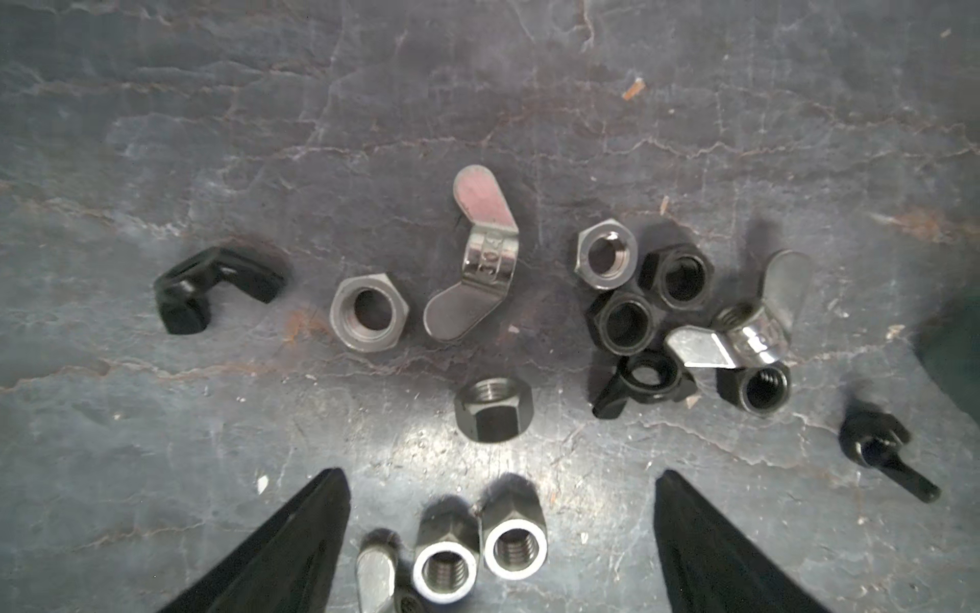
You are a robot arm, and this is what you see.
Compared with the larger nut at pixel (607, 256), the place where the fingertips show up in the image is lower.
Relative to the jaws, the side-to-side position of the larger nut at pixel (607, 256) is 4.1cm to the right.
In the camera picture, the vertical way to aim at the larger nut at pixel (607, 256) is up.
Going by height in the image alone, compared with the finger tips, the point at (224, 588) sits lower.
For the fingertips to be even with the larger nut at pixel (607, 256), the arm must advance 5.5cm.
